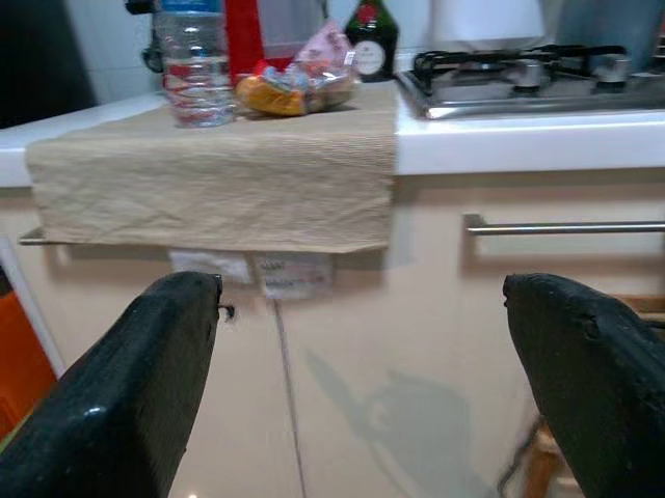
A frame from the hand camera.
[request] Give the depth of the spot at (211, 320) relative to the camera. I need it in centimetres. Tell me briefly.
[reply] Close to 9.6 cm.
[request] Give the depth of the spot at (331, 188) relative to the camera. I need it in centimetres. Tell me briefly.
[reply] Close to 35.4 cm.
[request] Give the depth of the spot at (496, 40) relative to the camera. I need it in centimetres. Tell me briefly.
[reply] Close to 60.5 cm.
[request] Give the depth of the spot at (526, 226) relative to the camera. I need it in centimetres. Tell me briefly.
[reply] Close to 36.5 cm.
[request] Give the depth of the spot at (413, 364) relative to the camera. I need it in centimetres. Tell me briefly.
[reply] Close to 46.8 cm.
